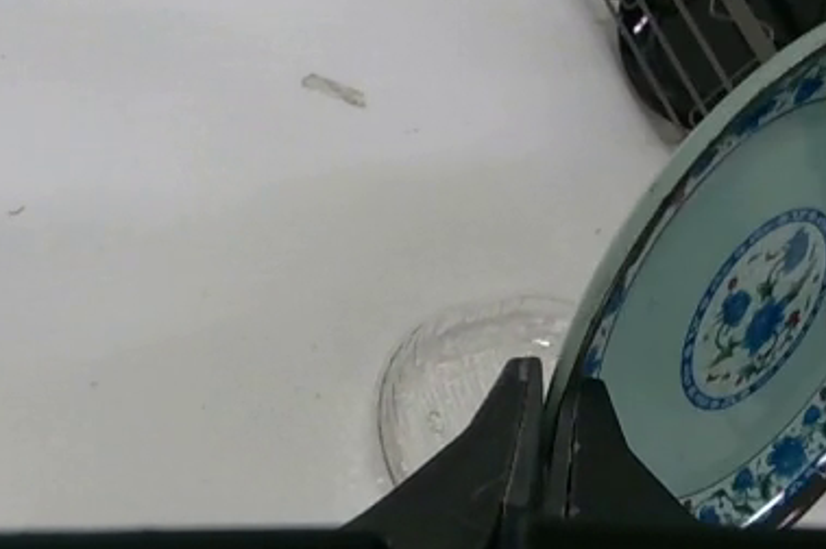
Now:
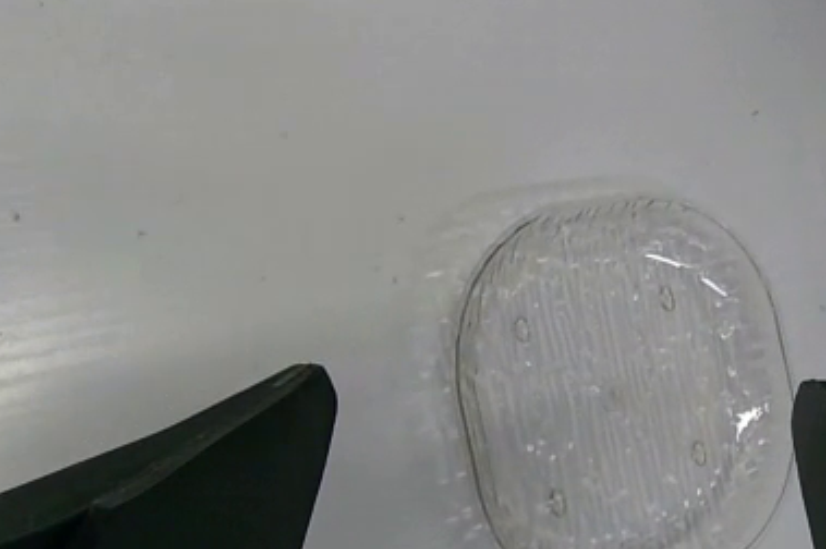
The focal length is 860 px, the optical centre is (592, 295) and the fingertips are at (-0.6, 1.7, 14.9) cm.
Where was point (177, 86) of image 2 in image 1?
[112, 267]
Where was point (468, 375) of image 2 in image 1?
[396, 464]
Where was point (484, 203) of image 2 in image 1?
[380, 327]
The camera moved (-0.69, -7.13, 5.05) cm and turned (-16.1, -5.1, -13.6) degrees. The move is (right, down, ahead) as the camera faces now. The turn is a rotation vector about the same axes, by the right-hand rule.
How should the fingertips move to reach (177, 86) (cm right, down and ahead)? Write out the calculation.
Same point in image 1: (112, 267)
Lens distortion: small
With the camera's turn undone = (112, 267) rotated by (16.1, 5.1, 13.6) degrees = (228, -84)
Disparity in y = -84 - 86 = -170 px
Pixels from centre = -84 - 295 = -379 px
Depth = (focal length * move down - pixels from centre * move ahead) / disparity = (860 * (-7.13) - (-379) * 5.05) / (-170) = (-6131.8 - (-1913.95)) / (-170) = -4217.85 / (-170) = 24.8 cm
Right of the camera ≈ -12.1 cm
Down from the camera ≈ -6.1 cm
From the fingertips = (right, down, depth) - fingertips = (-12.1, -6.1, 24.8) - (-0.6, 1.7, 14.9) = (-11.5, -7.8, 9.9) cm
Between the fingers? no
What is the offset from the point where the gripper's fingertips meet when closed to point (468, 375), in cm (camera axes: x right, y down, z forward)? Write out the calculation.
Same point in image 1: (396, 464)
Lens distortion: small
With the camera's turn undone = (396, 464) rotated by (16.1, 5.1, 13.6) degrees = (471, 181)
Disparity in y = 181 - 375 = -194 px
Pixels from centre = 181 - 295 = -114 px
Depth = (focal length * move down - pixels from centre * move ahead) / disparity = (860 * (-7.13) - (-114) * 5.05) / (-194) = (-6131.8 - (-575.7)) / (-194) = -5556.1 / (-194) = 28.6 cm
Right of the camera = (x - centre x) * depth / focal length = (468 - 592) * 28.6 / 860 = -4.1 cm
Down from the camera = (y - centre y) * depth / focal length = (375 - 295) * 28.6 / 860 = 2.7 cm
From the fingertips = (right, down, depth) - fingertips = (-4.1, 2.7, 28.6) - (-0.6, 1.7, 14.9) = (-3.5, 1.0, 13.7) cm
Between the fingers? no
